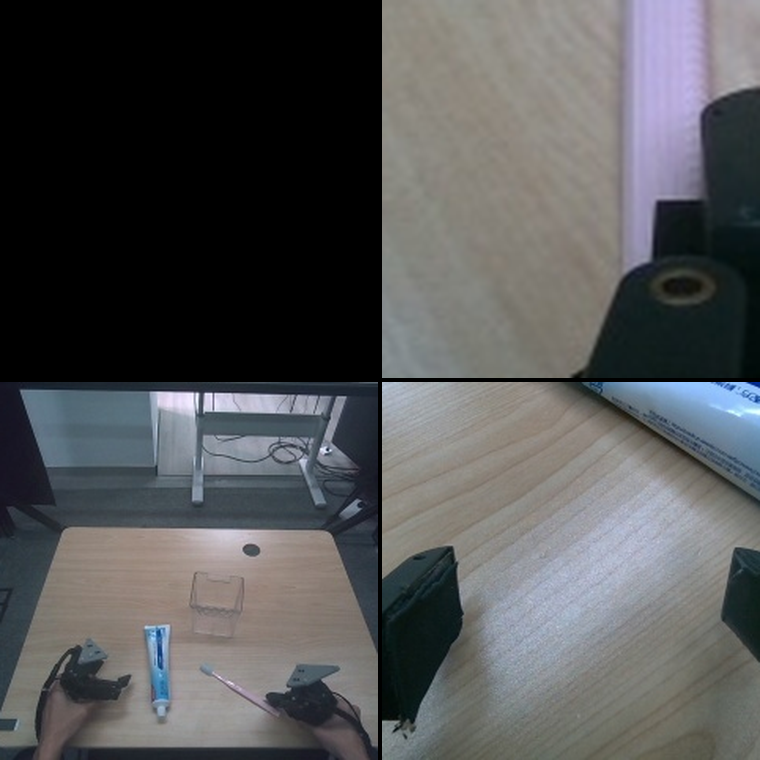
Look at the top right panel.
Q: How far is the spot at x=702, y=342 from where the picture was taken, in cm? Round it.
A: Roughly 6 centimeters.
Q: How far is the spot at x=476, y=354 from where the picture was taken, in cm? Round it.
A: Roughly 12 centimeters.
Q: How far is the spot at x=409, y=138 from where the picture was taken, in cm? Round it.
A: Roughly 13 centimeters.
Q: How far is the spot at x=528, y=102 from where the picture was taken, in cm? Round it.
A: Roughly 13 centimeters.
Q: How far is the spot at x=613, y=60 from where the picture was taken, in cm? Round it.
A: Roughly 13 centimeters.
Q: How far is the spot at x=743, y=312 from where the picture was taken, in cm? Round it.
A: Roughly 7 centimeters.
